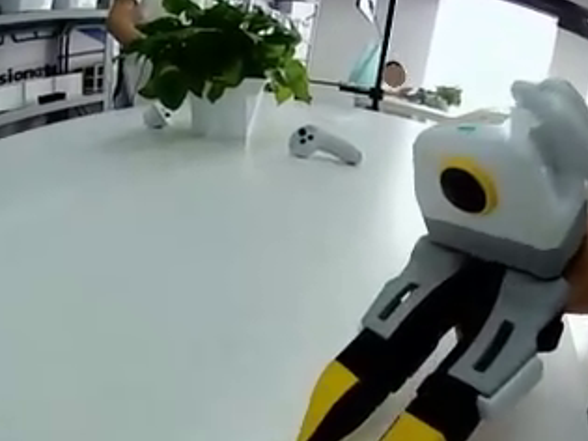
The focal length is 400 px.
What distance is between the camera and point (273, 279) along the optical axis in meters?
0.30

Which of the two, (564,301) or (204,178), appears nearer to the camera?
(564,301)

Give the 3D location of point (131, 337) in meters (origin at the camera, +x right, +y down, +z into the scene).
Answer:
(-0.102, 0.068, 0.224)

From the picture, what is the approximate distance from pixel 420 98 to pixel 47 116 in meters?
3.31

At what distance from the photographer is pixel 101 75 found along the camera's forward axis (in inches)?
96.40

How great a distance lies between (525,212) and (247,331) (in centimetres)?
17.7

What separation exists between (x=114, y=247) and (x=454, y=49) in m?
5.19

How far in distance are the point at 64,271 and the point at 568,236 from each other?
0.34m

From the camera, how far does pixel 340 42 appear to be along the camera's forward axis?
4806 millimetres

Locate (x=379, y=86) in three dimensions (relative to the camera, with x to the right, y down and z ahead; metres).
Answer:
(0.429, -0.718, 1.970)

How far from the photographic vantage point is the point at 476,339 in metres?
0.14

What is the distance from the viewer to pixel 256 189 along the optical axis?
1.647 feet

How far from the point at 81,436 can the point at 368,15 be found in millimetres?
2150

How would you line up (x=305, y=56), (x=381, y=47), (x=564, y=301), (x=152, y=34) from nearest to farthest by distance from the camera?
1. (x=564, y=301)
2. (x=152, y=34)
3. (x=381, y=47)
4. (x=305, y=56)

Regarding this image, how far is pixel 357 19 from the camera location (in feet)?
15.34

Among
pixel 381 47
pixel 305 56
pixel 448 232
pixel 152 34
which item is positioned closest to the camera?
pixel 448 232

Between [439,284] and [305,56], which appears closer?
[439,284]

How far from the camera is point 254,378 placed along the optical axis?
20.3 cm

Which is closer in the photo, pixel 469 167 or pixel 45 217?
pixel 469 167

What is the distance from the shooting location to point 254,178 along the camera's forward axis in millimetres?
550

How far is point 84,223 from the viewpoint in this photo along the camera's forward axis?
1.230 ft

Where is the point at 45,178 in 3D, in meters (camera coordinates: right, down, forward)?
(-0.376, -0.086, 0.520)

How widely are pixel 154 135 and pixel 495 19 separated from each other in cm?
502.0
